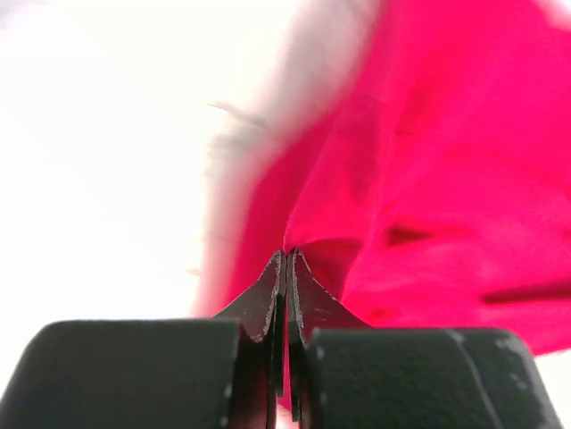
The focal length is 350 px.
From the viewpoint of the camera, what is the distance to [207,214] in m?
0.192

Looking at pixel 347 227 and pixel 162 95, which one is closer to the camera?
pixel 162 95

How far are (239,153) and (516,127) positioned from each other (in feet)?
0.548

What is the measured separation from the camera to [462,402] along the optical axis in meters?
0.029

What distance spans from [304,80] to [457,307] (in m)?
0.181

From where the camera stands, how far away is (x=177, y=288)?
0.200 meters

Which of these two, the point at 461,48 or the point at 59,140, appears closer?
the point at 59,140

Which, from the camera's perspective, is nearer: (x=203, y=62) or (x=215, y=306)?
(x=203, y=62)

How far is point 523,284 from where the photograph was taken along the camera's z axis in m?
0.245

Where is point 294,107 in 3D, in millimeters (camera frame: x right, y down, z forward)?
(2, -59, 190)

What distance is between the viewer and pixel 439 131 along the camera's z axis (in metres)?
0.199

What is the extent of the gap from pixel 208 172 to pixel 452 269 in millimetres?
165

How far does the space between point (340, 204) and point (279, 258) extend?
0.074 m

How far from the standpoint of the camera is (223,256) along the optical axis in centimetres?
20.2

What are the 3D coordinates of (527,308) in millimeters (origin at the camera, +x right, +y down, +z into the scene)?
(170, 67, 248)

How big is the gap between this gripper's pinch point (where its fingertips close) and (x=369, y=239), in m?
0.073

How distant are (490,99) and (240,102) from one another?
0.144m

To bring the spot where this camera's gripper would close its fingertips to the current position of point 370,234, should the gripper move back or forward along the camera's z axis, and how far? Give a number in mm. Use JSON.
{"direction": "forward", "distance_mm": 53}

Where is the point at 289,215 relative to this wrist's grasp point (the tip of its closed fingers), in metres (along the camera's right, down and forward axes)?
(0.001, -0.019, 0.047)

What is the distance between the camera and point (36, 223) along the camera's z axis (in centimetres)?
16.9

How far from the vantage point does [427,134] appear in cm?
19.8

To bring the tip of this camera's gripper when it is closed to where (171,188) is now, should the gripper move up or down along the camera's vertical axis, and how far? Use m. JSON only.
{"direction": "up", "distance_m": 0.033}

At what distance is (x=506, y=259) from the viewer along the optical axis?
0.234 meters

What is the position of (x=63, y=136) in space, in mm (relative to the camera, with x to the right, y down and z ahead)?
(-106, -37, 162)

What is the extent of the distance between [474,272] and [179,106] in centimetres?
20.8
